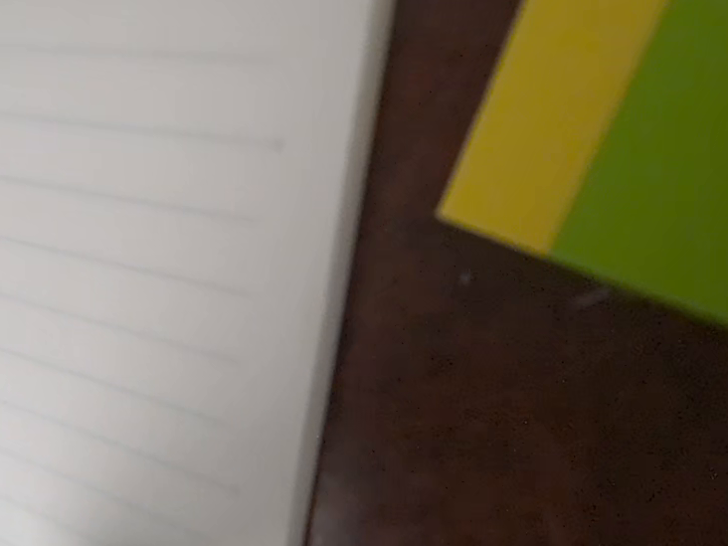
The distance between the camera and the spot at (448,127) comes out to 7 centimetres.
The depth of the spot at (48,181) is 8 centimetres.
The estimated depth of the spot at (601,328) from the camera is 8 centimetres.
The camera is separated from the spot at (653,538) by 8 centimetres.
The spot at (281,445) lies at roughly 8 centimetres from the camera.
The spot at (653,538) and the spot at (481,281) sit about 3 centimetres from each other.
